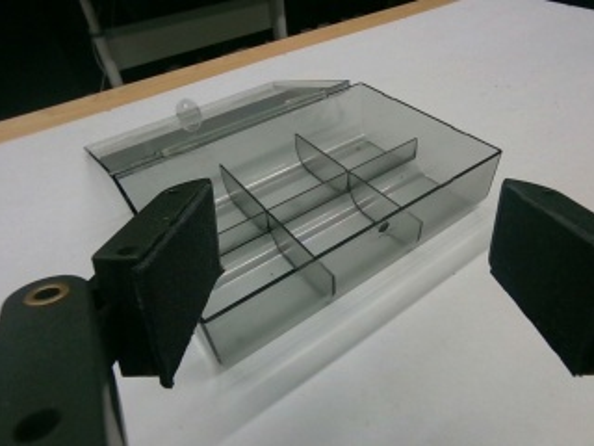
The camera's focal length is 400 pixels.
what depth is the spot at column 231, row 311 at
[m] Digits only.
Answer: 0.160
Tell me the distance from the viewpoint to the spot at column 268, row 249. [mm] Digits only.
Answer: 238
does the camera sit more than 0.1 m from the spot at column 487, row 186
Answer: Yes.
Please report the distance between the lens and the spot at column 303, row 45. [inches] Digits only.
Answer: 21.5
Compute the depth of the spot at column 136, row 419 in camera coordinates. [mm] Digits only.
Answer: 175
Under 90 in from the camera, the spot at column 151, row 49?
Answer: Yes.
